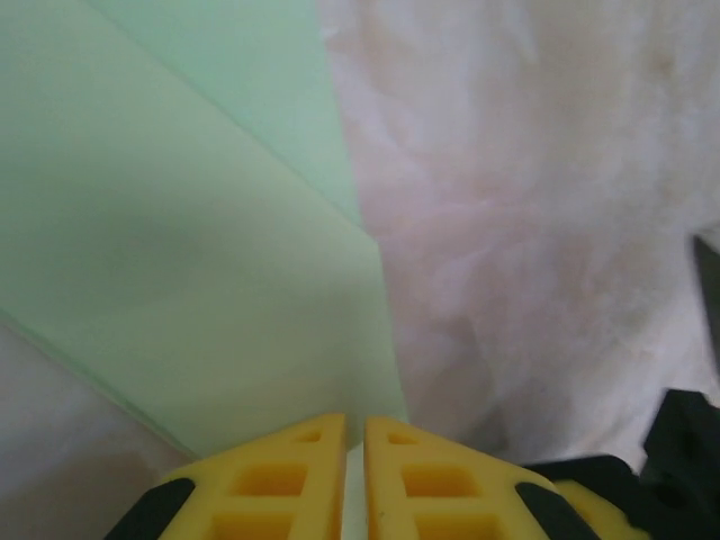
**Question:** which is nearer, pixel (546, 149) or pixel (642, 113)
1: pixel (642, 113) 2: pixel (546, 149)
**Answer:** 2

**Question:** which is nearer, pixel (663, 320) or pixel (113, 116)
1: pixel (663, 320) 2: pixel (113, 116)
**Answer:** 2

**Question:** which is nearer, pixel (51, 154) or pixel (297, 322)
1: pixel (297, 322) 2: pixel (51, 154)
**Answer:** 2

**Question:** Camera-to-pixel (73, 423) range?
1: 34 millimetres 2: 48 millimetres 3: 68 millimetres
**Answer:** 3

